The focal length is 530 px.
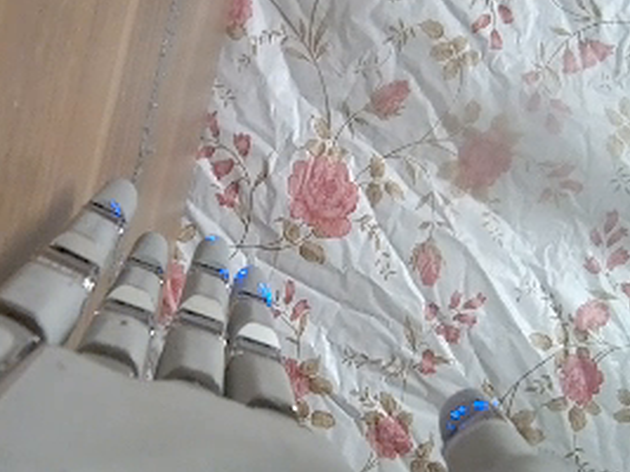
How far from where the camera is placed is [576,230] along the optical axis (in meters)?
0.61

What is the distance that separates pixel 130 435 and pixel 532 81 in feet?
1.99

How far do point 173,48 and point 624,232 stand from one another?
0.52 metres

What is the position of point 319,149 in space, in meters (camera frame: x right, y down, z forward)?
(0.001, -0.084, 0.570)

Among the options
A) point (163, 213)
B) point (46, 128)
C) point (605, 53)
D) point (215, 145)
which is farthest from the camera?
point (605, 53)

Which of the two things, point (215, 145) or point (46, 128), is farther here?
point (215, 145)

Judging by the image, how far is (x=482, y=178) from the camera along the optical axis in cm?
59.4

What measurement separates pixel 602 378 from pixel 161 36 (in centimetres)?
55.5

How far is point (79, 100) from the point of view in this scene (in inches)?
6.85

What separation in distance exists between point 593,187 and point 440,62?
203 millimetres

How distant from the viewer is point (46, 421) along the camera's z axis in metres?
0.06

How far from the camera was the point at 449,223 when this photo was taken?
0.59m

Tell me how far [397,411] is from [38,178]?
1.609ft

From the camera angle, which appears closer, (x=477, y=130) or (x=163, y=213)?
(x=163, y=213)

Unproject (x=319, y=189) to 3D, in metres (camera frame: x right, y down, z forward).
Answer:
(0.001, -0.044, 0.566)

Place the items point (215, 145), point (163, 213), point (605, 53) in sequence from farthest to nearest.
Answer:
point (605, 53) → point (215, 145) → point (163, 213)

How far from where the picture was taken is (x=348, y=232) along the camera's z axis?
22.39 inches

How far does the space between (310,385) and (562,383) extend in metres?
0.27

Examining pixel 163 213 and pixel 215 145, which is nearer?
pixel 163 213

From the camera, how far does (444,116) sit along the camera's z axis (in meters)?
0.58

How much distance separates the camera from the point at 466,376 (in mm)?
578

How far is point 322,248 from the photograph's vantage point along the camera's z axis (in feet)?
1.85

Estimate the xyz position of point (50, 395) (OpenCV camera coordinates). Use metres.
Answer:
(-0.035, 0.020, 0.065)
